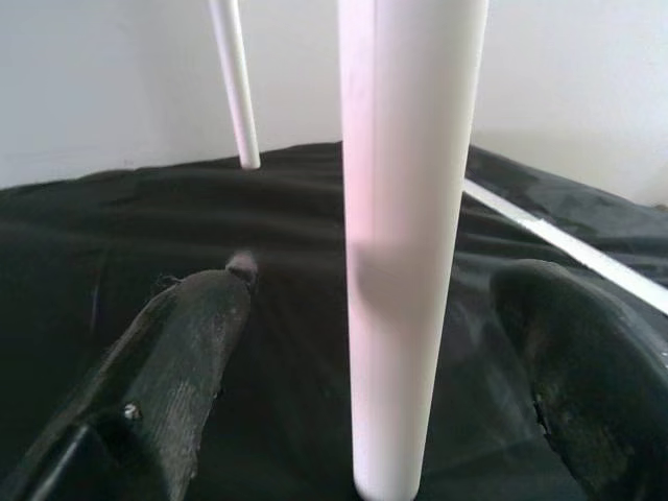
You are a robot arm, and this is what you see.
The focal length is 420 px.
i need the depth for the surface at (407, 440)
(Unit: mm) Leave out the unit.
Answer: 139
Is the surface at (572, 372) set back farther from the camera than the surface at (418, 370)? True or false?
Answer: false
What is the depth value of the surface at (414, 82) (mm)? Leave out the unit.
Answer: 83
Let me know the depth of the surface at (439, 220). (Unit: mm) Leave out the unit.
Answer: 98
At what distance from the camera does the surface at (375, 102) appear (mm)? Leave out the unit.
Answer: 88
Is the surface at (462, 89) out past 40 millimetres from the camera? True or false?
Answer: true
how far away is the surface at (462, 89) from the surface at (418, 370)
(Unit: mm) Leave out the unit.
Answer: 77
